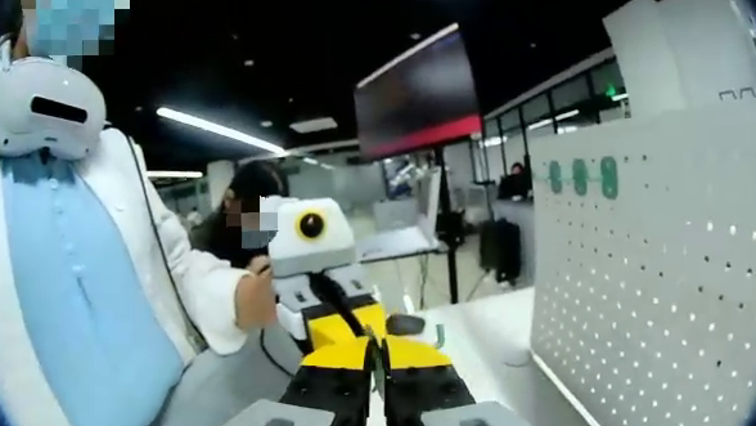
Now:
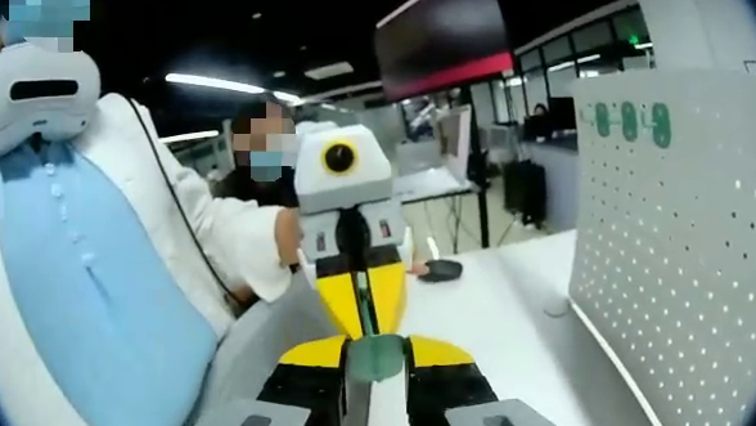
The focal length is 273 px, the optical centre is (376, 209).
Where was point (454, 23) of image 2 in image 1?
[429, 87]
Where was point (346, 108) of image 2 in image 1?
[327, 164]
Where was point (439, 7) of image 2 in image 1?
[416, 69]
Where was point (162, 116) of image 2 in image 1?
[151, 148]
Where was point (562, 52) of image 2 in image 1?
[541, 109]
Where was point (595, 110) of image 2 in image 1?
[549, 167]
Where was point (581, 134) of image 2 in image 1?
[536, 192]
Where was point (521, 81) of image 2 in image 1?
[500, 140]
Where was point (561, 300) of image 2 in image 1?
[522, 352]
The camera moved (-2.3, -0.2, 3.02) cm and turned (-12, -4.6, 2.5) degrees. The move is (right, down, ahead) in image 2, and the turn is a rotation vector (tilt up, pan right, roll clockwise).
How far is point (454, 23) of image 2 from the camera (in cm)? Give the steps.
In image 1: (429, 87)
Lens distortion: too large to triangulate
Depth ~ 60.9 cm
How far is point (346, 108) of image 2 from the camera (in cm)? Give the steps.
In image 1: (327, 164)
Lens distortion: small
Corrected for the turn = (327, 164) rotated by (12, 4.6, -2.5) degrees = (344, 105)
Disparity in y = 105 - 108 = -3 px, too small to triangulate
Depth ~ 515.9 cm
